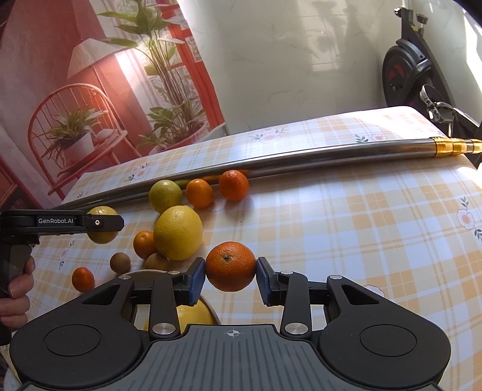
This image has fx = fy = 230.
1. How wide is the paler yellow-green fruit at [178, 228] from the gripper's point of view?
5.3 cm.
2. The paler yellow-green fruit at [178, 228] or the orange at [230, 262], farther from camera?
The paler yellow-green fruit.
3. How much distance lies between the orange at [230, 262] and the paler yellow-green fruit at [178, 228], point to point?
11.6 cm.
